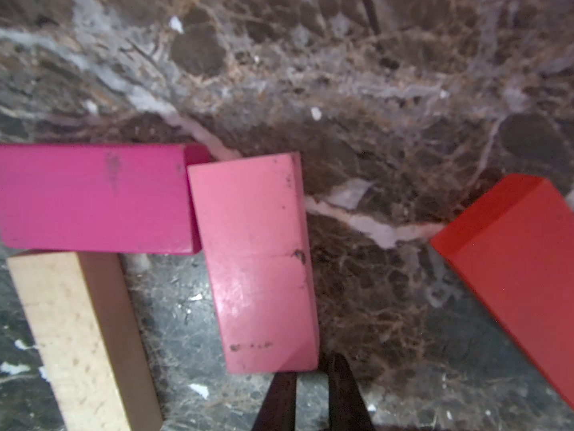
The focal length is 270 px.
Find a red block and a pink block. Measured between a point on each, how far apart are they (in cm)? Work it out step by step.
Red block: pixel (517, 246), depth ≈ 6.9 cm
Pink block: pixel (248, 192), depth ≈ 7.1 cm
Gap in the image plane ≈ 7.0 cm
Depth gap = 7.1 − 6.9 = 0.2 cm
Straight-line distance = √(gap in the image plane² + depth gap²) = √(7.0² + 0.2²) = 7.0 cm
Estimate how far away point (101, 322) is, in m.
0.086
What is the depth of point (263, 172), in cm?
6.9
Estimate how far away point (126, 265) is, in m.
0.096
